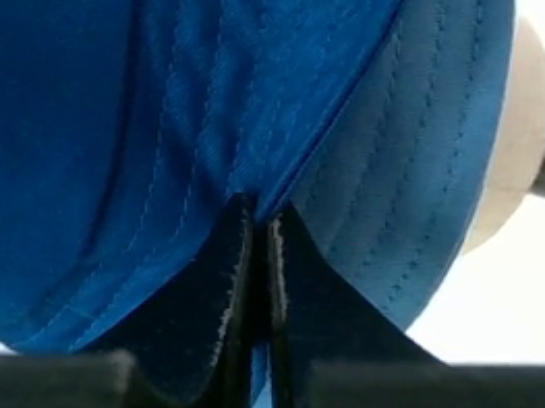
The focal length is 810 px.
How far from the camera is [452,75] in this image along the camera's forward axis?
14.1 cm

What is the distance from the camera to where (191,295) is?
0.327 ft

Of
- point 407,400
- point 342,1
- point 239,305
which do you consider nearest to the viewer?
point 407,400

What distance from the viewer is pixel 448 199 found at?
14.8 cm

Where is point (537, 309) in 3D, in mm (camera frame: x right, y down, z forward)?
(166, 65, 515)

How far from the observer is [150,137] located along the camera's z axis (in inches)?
5.68

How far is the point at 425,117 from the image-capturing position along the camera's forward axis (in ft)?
0.471

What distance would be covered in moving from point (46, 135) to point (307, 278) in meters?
0.058

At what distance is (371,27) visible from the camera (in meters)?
0.127

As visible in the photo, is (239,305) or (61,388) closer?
(61,388)

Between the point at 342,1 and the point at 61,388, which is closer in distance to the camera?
the point at 61,388

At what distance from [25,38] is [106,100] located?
0.017m

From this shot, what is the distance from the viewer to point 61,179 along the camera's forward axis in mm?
141

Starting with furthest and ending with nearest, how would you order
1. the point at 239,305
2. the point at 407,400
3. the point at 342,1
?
the point at 342,1 > the point at 239,305 > the point at 407,400

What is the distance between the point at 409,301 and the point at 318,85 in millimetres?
48

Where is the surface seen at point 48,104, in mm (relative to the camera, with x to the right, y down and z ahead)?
(-38, -17, 136)

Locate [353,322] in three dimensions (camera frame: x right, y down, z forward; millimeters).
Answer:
(9, 13, 91)

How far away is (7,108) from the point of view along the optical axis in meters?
0.133

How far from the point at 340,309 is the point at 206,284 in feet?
0.058

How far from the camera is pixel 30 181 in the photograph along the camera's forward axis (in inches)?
5.48

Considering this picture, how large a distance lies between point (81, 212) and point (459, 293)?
47.8 centimetres

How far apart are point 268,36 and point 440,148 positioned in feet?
0.121

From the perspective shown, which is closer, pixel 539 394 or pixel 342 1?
pixel 539 394
